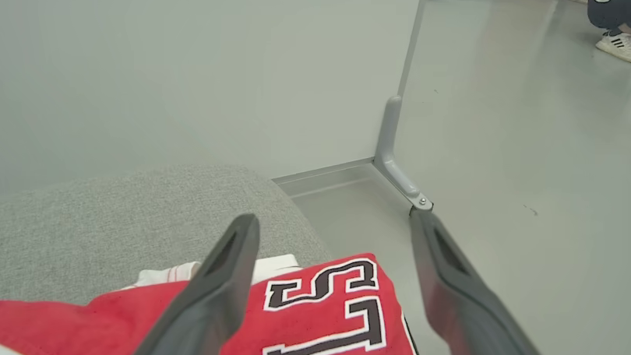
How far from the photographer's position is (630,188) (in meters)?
1.189

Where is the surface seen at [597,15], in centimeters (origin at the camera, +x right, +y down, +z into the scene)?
(169.4, -97.7, 229.1)

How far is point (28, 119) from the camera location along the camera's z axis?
58.1 cm

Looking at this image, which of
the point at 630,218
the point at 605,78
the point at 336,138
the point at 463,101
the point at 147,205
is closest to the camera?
the point at 147,205

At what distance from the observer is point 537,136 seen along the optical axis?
4.552ft

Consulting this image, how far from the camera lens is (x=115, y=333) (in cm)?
18.4

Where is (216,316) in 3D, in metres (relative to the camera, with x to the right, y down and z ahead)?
(-0.021, 0.030, 0.081)

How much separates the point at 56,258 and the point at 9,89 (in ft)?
1.321

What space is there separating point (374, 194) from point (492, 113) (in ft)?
2.269

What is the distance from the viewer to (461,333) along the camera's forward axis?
0.071 m

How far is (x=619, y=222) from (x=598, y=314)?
1.255ft

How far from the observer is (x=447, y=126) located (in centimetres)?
132.0

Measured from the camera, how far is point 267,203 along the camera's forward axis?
38.5 centimetres

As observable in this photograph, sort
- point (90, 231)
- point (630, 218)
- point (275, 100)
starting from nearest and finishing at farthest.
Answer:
point (90, 231) < point (275, 100) < point (630, 218)

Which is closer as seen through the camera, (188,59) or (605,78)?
(188,59)

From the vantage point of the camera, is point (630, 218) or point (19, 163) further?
point (630, 218)

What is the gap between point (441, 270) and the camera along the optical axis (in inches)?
3.24

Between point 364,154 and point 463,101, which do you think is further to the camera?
point 463,101

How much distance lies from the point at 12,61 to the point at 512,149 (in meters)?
1.311

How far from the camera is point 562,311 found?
2.662 feet

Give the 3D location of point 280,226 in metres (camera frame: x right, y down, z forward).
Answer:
(-0.032, 0.046, 0.353)

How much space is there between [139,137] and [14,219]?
0.377 m

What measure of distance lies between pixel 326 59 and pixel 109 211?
1.712 feet
